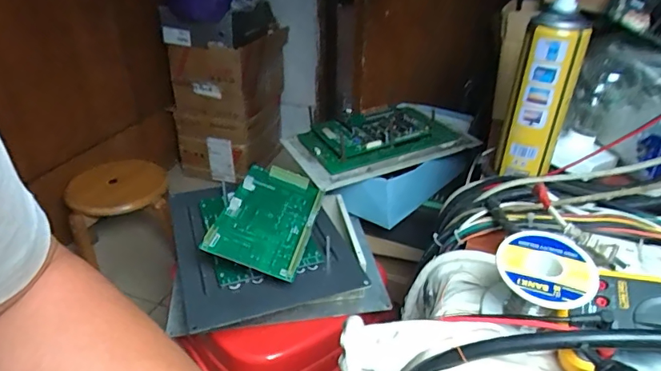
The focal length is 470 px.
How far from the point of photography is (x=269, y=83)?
1.583m

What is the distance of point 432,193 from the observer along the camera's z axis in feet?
2.744

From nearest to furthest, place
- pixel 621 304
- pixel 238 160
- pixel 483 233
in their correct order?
pixel 621 304
pixel 483 233
pixel 238 160

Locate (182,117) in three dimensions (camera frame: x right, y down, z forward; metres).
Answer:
(-0.509, -0.232, 1.597)

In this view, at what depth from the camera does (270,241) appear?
23.37 inches

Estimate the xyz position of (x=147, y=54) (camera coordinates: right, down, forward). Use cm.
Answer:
(-56.5, -40.4, 144.0)

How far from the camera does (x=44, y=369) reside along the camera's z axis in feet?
0.805

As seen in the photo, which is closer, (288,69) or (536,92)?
(536,92)

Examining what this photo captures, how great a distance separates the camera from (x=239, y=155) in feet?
5.269

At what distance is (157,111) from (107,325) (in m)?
1.350

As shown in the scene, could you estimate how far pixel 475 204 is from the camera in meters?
0.522

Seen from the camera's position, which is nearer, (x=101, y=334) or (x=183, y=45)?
(x=101, y=334)

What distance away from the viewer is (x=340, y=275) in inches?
23.92

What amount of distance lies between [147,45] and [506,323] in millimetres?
1397

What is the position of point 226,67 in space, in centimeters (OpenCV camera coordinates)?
(-32.0, -36.4, 143.8)

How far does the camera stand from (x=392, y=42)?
114.5cm

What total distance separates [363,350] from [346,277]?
0.245 metres

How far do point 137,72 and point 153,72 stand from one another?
1.84 inches

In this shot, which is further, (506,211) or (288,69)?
(288,69)

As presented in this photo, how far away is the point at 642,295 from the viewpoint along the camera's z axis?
32.6cm

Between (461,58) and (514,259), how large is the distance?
2.639ft

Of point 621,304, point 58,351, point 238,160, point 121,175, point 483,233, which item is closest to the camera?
point 58,351

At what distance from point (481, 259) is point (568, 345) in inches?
5.17
